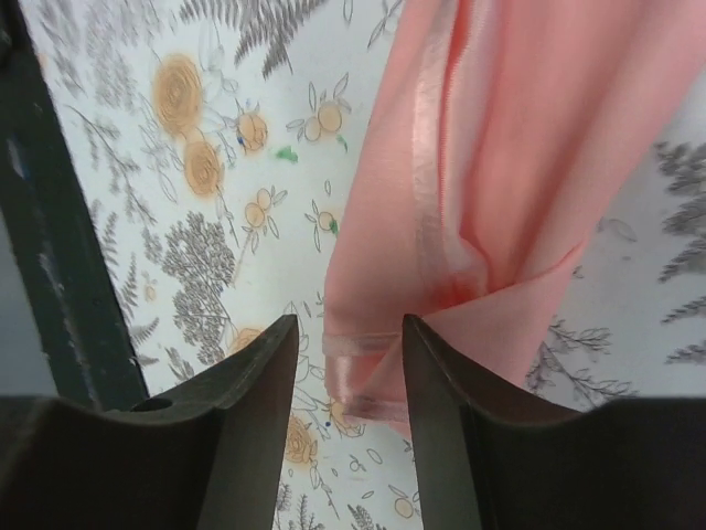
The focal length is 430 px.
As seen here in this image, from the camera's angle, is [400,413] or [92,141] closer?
[400,413]

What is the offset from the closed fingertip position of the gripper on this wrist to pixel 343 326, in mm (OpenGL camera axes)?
(-2, -2, -14)

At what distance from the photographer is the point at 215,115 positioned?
0.213 m

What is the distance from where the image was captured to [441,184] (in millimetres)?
136

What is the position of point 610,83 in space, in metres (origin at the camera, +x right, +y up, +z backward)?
(0.073, 0.053, -0.121)

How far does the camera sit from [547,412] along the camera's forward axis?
69mm

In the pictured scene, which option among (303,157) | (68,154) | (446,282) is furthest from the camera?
(68,154)

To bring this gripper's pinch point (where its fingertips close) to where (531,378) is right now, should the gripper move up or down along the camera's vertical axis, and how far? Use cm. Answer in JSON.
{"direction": "down", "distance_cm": 2.0}

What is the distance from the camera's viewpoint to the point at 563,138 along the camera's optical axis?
5.10 inches

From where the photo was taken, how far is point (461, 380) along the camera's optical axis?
88 millimetres

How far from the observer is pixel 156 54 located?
22.9cm

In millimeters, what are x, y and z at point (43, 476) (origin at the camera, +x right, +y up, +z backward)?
(-24, -16, -34)

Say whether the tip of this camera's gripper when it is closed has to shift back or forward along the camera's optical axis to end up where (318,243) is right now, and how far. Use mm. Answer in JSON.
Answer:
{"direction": "forward", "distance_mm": 44}

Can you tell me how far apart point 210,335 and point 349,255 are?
0.408ft

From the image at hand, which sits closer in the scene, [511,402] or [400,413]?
[511,402]

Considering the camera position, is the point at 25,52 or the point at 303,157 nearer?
the point at 303,157

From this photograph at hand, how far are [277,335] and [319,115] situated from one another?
0.104 meters

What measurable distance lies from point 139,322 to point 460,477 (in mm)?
259

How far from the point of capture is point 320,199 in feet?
0.620

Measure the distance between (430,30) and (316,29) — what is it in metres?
0.064

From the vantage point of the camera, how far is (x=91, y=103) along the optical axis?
0.267 meters

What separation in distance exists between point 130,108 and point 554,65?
224mm

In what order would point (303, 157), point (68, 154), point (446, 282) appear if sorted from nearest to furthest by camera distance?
1. point (446, 282)
2. point (303, 157)
3. point (68, 154)

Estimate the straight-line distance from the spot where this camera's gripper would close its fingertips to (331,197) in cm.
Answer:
6.3

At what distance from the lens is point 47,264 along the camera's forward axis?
0.330 m

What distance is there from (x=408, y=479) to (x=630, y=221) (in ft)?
0.446

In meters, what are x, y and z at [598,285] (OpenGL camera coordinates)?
(0.079, -0.005, -0.139)
